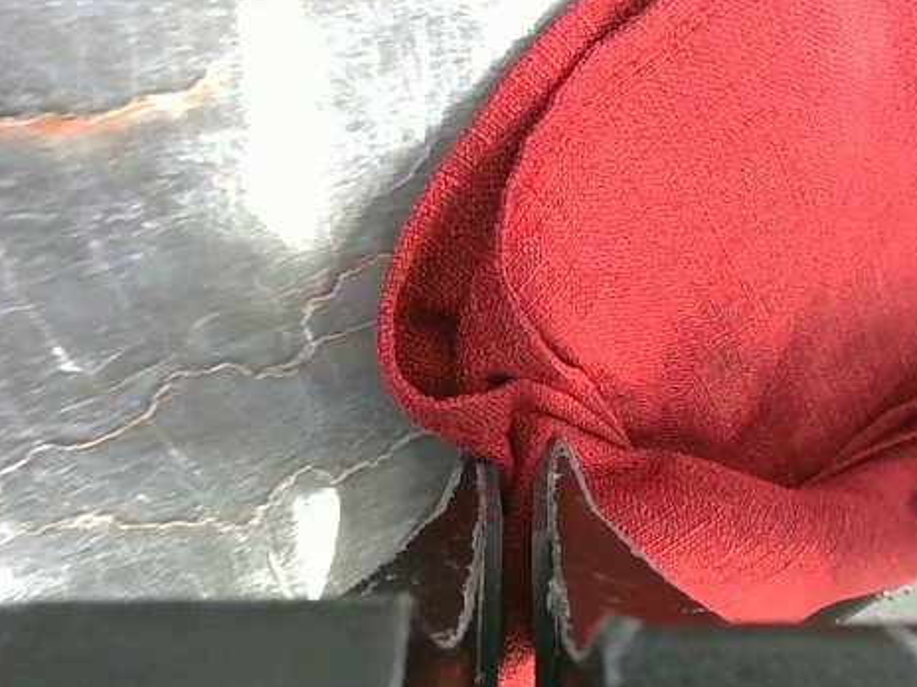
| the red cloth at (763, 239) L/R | right |
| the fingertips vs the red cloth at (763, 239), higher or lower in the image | lower |
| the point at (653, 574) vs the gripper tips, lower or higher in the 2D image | lower |
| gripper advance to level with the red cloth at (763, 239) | 5.0cm |
